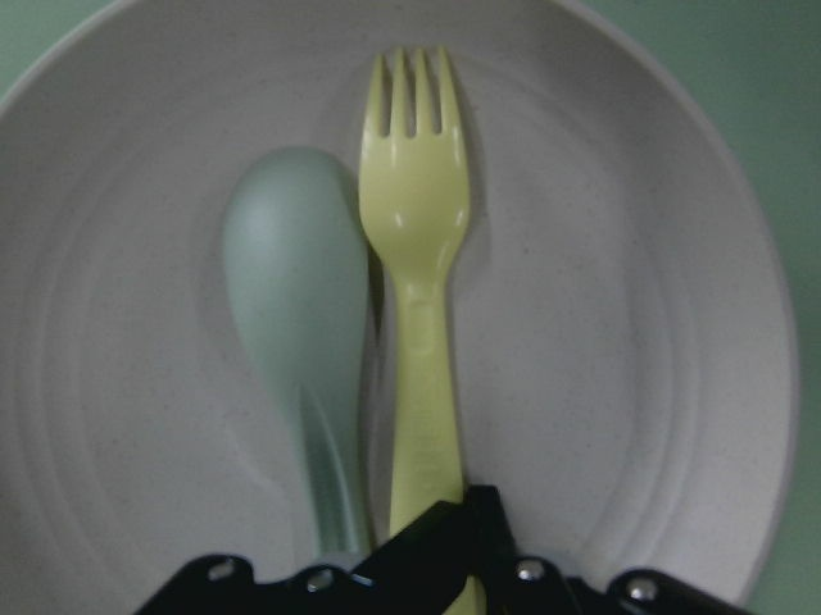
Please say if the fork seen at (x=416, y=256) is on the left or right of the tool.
left

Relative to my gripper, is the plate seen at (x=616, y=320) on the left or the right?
right

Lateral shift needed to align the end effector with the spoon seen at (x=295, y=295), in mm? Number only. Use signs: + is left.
40

